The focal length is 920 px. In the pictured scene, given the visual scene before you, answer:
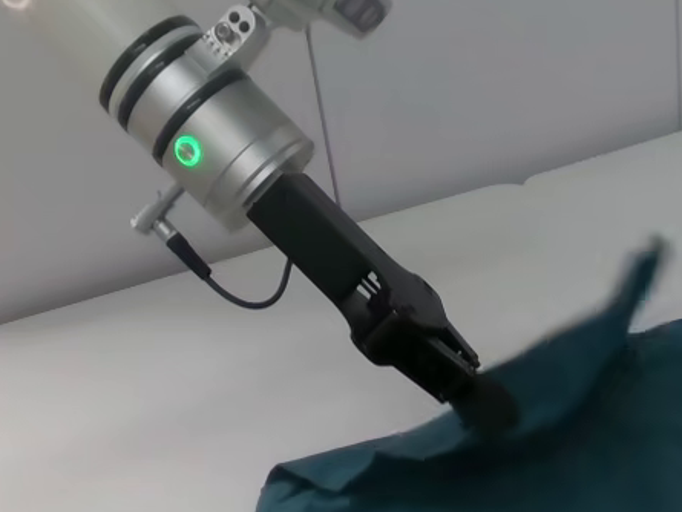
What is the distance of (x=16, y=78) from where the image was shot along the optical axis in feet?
2.445

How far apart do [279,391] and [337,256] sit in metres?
0.174

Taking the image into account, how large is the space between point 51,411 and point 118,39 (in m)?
0.290

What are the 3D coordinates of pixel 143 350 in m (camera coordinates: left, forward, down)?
(0.148, 0.701, 0.070)

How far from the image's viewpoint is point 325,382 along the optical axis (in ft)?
1.978

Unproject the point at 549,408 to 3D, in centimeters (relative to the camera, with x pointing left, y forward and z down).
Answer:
(-11.6, 51.6, 8.5)

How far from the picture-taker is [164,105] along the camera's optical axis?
1.515ft

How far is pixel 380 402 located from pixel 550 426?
109 mm

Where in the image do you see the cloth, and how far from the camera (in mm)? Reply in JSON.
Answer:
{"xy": [580, 367], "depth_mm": 547}

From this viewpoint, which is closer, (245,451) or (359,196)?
(245,451)

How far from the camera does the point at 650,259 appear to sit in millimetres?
666

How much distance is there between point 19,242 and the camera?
0.795 m

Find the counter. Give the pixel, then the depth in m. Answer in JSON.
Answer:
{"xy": [46, 472], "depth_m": 0.567}

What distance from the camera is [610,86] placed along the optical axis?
92.0cm

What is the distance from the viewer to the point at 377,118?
852 mm

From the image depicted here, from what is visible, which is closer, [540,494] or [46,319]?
[540,494]

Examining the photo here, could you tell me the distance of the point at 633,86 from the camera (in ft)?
3.049

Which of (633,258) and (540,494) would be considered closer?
(540,494)

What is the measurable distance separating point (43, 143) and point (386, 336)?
1.430 feet
